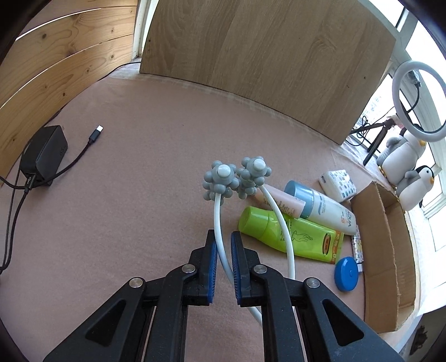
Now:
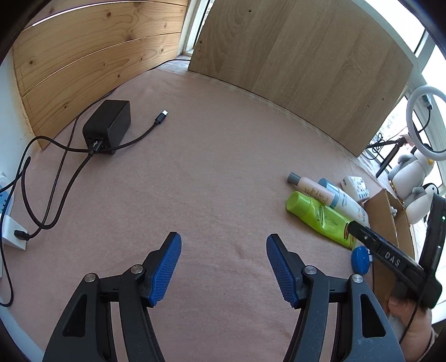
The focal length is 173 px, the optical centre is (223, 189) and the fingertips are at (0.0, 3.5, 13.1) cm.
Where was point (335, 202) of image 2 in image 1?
[307, 211]
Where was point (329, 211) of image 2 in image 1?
[301, 223]
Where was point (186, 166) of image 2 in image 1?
[114, 190]
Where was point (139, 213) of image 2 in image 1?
[69, 249]
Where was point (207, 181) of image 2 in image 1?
[135, 205]
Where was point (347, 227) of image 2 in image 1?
[327, 238]
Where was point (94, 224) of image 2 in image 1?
[38, 262]
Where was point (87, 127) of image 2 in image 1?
[22, 163]
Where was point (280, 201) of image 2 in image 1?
[230, 220]
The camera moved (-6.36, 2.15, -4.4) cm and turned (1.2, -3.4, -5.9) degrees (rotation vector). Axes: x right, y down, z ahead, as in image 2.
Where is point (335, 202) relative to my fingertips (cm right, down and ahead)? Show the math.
In image 1: (307, 211)
Lens distortion: large, but it mostly cancels out here
Corrected for the turn = (307, 211) rotated by (-1.2, 3.4, 5.9) degrees = (317, 225)
Shift in y = 225 − 202 = 23 px
Pixels from centre = 225 − 189 = 36 px
Depth = (focal length × move down − pixels from centre × move ahead) / shift = (173 × 2.15 − 36 × (-4.4)) / 23 = (371.95 − (-158.4)) / 23 = 530.35 / 23 = 23.1 cm
Right of the camera ≈ 17.6 cm
Down from the camera ≈ 2.1 cm
Offset = (right, down, depth) − fingertips = (17.6, 2.1, 23.1) − (0.0, 3.5, 13.1) = (17.6, -1.4, 10.0) cm
Between the fingers? no
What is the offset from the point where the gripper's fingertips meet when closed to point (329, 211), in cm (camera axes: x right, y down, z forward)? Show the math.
In image 1: (301, 223)
Lens distortion: large, but it mostly cancels out here
Corrected for the turn = (301, 223) rotated by (-1.2, 3.4, 5.9) degrees = (310, 236)
Shift in y = 236 − 211 = 25 px
Pixels from centre = 236 − 189 = 47 px
Depth = (focal length × move down − pixels from centre × move ahead) / shift = (173 × 2.15 − 47 × (-4.4)) / 25 = (371.95 − (-206.8)) / 25 = 578.75 / 25 = 23.1 cm
Right of the camera ≈ 16.5 cm
Down from the camera ≈ 3.4 cm
Offset = (right, down, depth) − fingertips = (16.5, 3.4, 23.1) − (0.0, 3.5, 13.1) = (16.5, -0.1, 10.0) cm
Between the fingers? no
